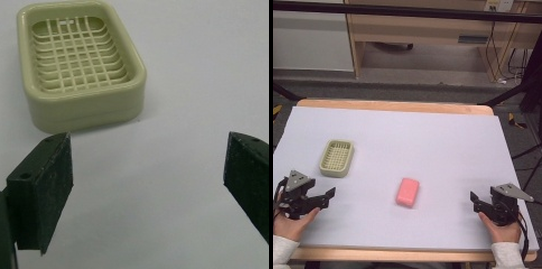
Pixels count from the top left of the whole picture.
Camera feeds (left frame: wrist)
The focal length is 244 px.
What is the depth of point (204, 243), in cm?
13.8
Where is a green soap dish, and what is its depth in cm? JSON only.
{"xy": [82, 62], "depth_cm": 19.8}
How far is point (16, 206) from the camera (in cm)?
6.8
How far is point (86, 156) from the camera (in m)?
0.17
